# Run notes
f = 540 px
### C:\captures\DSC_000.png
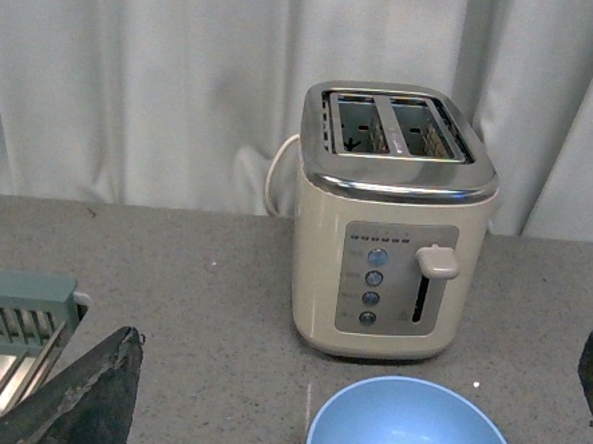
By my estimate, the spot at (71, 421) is 7.3 centimetres from the camera.
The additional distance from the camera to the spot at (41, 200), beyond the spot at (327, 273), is 27.5 centimetres.
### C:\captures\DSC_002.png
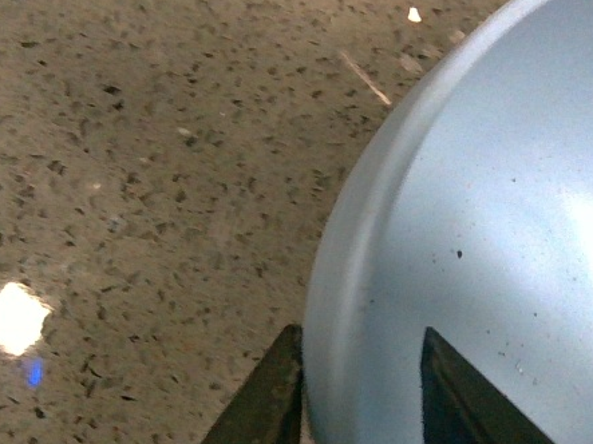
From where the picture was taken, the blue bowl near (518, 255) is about 13.0 centimetres away.
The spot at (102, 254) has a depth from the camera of 11.1 centimetres.
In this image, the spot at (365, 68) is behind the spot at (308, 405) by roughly 5.4 centimetres.
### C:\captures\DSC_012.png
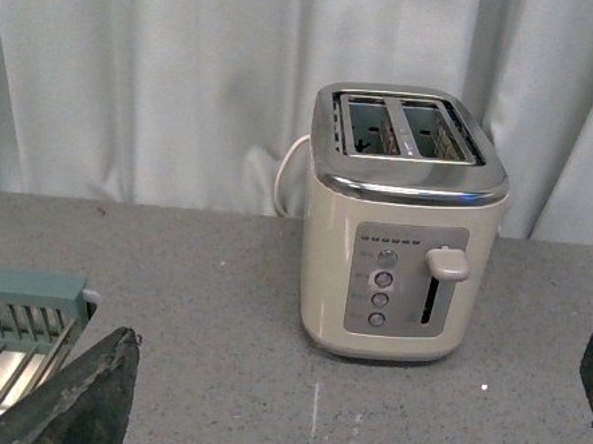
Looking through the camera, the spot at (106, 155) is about 67.1 centimetres away.
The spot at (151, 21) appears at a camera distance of 57.3 centimetres.
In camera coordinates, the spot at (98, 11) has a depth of 58.4 centimetres.
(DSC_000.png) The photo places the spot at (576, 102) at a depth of 59.1 centimetres.
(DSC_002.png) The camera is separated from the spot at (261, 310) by 12.1 centimetres.
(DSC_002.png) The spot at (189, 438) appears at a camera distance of 11.4 centimetres.
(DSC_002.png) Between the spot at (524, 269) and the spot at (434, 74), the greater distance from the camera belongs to the spot at (524, 269).
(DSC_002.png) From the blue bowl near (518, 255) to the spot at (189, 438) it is 8.8 centimetres.
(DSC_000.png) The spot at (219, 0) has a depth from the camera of 55.6 centimetres.
